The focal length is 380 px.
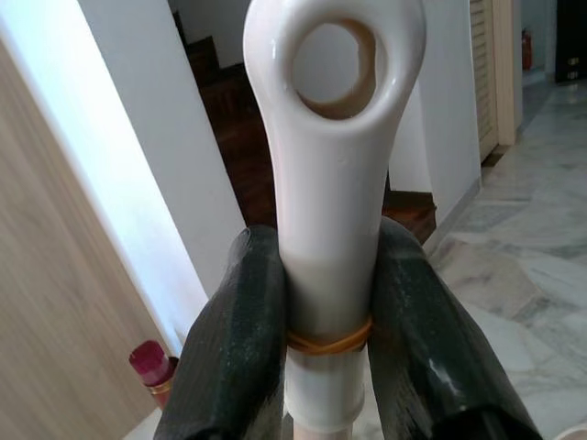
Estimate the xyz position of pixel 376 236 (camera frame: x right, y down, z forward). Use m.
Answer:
(0.015, 0.003, 0.072)

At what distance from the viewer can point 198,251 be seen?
2.462ft

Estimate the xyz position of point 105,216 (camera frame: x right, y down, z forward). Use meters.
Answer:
(-0.473, -0.006, 0.914)

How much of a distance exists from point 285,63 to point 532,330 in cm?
125.1

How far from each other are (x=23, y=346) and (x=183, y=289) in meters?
0.447

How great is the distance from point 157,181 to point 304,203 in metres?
0.660

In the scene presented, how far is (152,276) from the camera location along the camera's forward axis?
0.905 metres

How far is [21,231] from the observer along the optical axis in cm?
86.3

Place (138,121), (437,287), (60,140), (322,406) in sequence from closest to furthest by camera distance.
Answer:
(437,287)
(322,406)
(138,121)
(60,140)

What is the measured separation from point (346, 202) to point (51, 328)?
1.113m

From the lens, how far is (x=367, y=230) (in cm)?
6.9

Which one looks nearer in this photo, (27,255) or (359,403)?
(359,403)

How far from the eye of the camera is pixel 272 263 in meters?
0.072

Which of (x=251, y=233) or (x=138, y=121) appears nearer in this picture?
(x=251, y=233)

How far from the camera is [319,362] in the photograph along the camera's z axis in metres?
0.083

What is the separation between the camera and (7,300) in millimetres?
858

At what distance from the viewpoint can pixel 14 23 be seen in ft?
2.444

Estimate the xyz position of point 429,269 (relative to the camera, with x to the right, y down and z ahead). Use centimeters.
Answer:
(2.6, 1.0, 7.2)

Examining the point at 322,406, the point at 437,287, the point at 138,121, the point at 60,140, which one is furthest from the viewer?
the point at 60,140

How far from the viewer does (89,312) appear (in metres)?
1.000

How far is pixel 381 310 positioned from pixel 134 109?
0.651m

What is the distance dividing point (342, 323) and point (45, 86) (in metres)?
0.943

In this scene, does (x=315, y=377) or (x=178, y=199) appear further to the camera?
(x=178, y=199)
